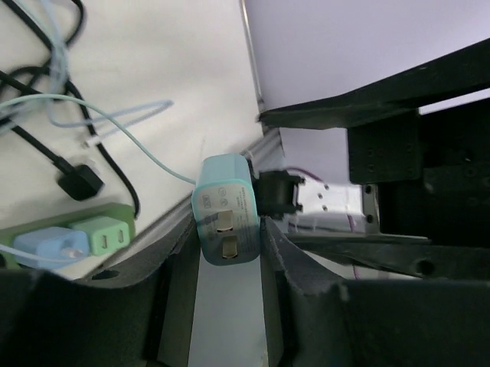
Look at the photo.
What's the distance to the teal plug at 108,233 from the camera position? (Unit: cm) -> It's 28.5 cm away.
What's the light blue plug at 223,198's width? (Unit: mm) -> Best guess: 27 mm.
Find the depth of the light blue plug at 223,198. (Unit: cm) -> About 12.6 cm.
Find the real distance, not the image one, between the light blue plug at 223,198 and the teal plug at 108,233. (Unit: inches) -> They're about 8.0 in apart.
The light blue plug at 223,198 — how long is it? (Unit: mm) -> Approximately 53 mm.
